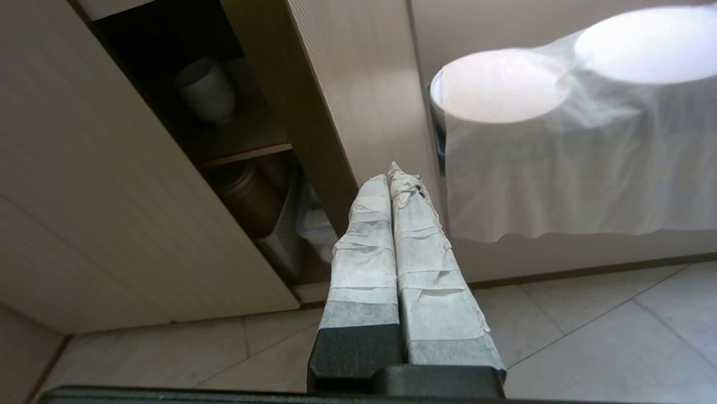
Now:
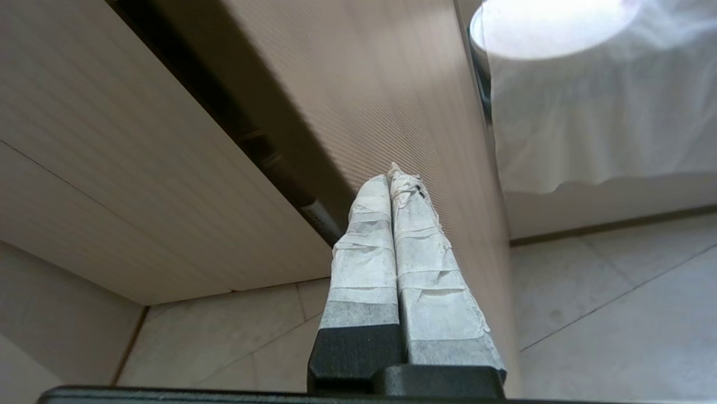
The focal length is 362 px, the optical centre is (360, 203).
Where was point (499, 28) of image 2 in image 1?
[457, 92]
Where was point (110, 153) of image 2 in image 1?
[59, 167]
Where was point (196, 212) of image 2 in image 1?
[145, 236]
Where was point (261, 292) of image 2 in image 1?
[204, 325]
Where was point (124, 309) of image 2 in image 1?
[42, 338]
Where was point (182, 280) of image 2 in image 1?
[117, 307]
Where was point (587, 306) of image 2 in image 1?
[523, 351]
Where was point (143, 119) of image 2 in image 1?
[103, 136]
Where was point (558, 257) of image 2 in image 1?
[499, 304]
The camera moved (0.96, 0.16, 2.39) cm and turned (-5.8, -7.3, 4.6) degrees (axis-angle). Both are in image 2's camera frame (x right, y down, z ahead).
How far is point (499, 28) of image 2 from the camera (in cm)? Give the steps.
Same point in image 1: (457, 92)
Lens distortion: small
With the camera's turn undone = (457, 92) rotated by (5.8, 7.3, -4.6) degrees = (502, 34)
Disparity in y = 34 - 28 = 6 px, too small to triangulate
Depth ≈ 61.3 cm
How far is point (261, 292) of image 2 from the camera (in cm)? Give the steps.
Same point in image 1: (204, 325)
Lens distortion: small
With the camera's turn undone = (204, 325) rotated by (5.8, 7.3, -4.6) degrees = (268, 291)
Disparity in x = 268 - 261 = 7 px, too small to triangulate
Depth ≈ 119.6 cm
